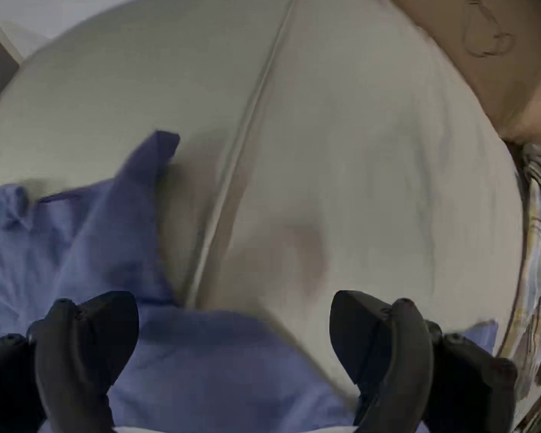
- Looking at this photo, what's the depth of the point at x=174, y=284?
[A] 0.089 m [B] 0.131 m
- [B] 0.131 m
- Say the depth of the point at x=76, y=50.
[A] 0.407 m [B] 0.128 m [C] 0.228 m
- [C] 0.228 m
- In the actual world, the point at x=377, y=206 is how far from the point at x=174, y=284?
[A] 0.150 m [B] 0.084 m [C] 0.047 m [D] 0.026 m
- [A] 0.150 m
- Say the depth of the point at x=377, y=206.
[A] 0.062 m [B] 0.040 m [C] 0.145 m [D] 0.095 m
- [C] 0.145 m
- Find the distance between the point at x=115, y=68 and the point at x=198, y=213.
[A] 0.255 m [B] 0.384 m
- [A] 0.255 m
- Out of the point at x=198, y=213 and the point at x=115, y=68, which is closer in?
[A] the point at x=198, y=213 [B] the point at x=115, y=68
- [A] the point at x=198, y=213
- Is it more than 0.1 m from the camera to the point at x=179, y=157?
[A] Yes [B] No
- [A] Yes
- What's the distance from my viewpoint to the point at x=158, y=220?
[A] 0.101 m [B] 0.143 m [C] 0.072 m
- [B] 0.143 m
